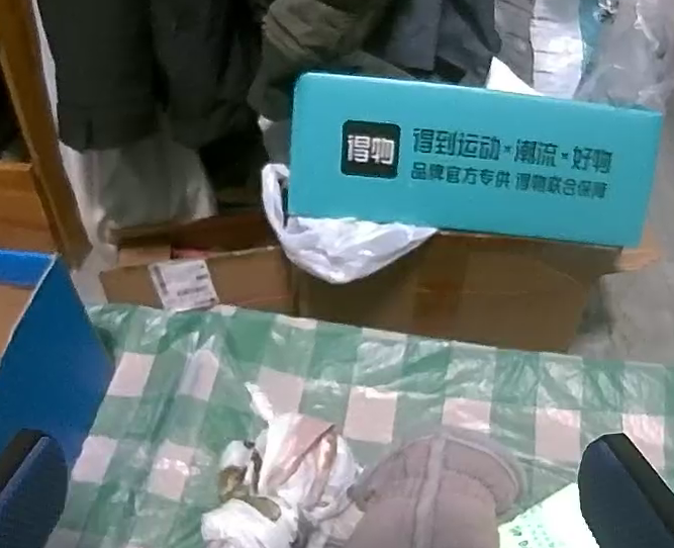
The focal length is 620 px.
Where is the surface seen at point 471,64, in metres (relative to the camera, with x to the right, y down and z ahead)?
(0.123, -0.191, 0.539)

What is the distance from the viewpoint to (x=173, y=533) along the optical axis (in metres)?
0.316

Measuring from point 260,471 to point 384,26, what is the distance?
16.25 inches

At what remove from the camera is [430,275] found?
2.112 ft

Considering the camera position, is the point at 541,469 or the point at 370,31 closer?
the point at 541,469

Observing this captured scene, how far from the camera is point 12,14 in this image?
70.5cm

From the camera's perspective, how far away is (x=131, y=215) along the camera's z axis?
870 mm

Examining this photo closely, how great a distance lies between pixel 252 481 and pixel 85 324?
0.142 m

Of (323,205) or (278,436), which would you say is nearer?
(278,436)

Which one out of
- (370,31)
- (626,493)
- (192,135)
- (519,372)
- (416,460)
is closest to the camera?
(626,493)

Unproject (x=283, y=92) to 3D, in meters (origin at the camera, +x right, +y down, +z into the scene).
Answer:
(-0.048, -0.165, 0.551)

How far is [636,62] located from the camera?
532 millimetres

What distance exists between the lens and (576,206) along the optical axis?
21.83 inches

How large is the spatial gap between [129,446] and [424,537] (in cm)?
19.3

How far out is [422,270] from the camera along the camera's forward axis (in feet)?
2.096

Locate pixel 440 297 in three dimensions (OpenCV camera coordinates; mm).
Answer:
(111, 26, 667)

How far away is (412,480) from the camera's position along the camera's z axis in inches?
11.43

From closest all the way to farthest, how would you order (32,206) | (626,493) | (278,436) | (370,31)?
(626,493) → (278,436) → (370,31) → (32,206)

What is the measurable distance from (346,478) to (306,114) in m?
0.331

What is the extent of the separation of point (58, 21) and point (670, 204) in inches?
43.85

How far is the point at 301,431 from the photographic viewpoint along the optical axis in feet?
1.097

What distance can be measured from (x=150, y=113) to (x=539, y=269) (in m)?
0.449
